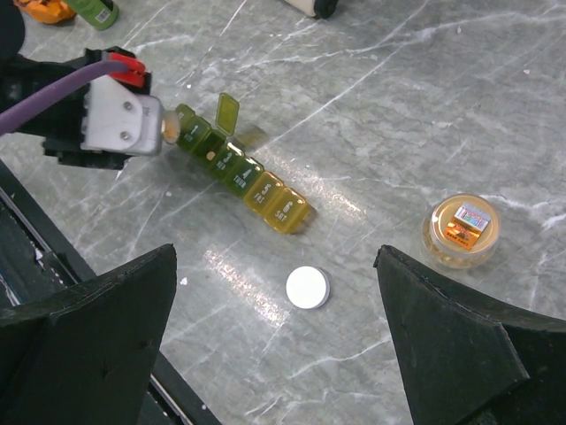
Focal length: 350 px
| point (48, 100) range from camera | 6.3 in |
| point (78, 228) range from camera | 17.6 in |
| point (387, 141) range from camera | 13.4 in |
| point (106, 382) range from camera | 3.6 in |
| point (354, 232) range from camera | 13.0 in |
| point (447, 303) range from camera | 3.3 in |
